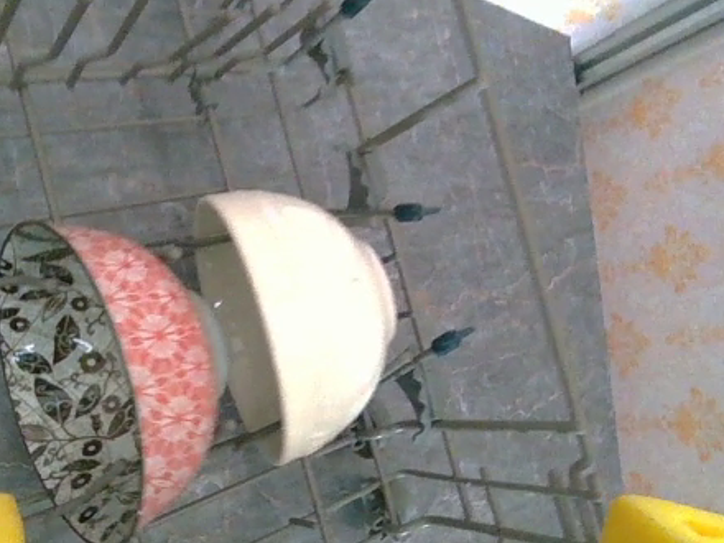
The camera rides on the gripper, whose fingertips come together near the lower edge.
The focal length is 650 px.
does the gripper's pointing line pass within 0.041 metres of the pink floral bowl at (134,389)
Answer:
Nope.
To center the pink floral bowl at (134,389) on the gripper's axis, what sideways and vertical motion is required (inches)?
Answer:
Left: 2.0 inches, then down: 1.3 inches.
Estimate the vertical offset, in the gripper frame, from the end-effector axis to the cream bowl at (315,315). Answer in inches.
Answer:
Down: 1.5 inches.
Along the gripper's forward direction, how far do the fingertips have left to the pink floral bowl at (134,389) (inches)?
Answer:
3.2 inches.
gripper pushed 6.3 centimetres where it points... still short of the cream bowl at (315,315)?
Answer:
Yep.
